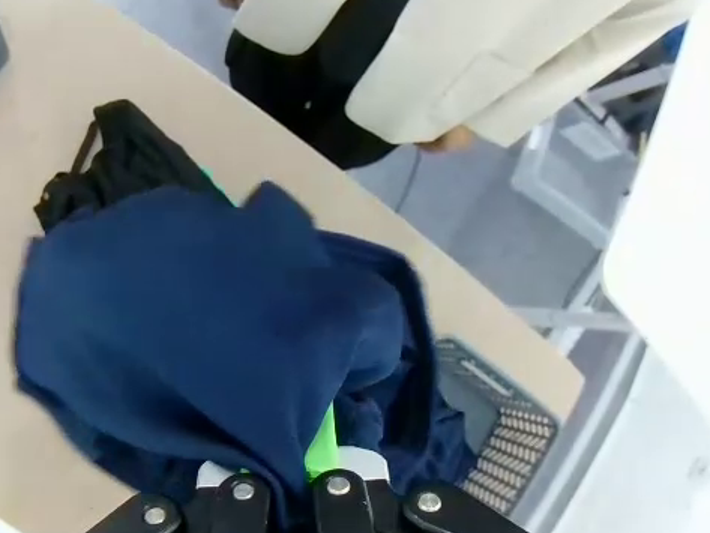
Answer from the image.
(1) The spot at pixel (638,448) — depth?
Solution: 5.6 ft
(2) The spot at pixel (691,407) — depth?
Solution: 5.3 ft
(3) The spot at pixel (117,174) — depth?
Solution: 1.7 ft
(4) The spot at pixel (494,421) — depth?
Solution: 2.4 ft
(5) The spot at pixel (388,237) — depth?
Solution: 2.3 ft
(6) The spot at pixel (164,11) — depth?
Solution: 4.8 ft
(7) Find the distance between the spot at pixel (541,179) and the camera.
Solution: 5.9 ft
(8) What distance is there between the spot at pixel (117,174) and the spot at pixel (638,448)?
Solution: 6.1 ft
